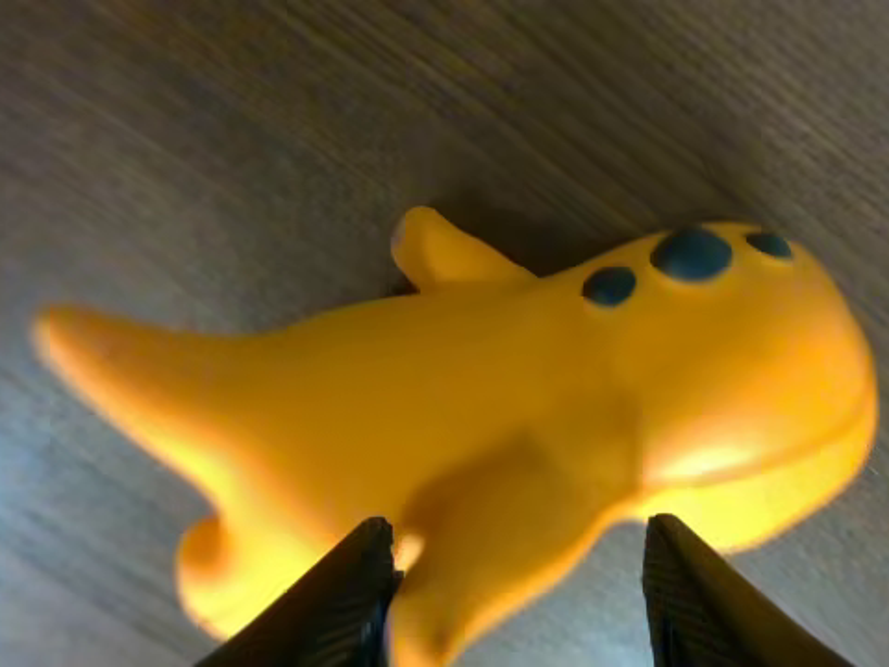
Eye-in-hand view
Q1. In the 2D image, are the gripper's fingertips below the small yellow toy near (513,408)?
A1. yes

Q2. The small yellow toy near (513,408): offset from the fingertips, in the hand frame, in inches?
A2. left: 0.0, up: 0.4, forward: 0.9

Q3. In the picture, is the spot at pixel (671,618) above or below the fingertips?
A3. below

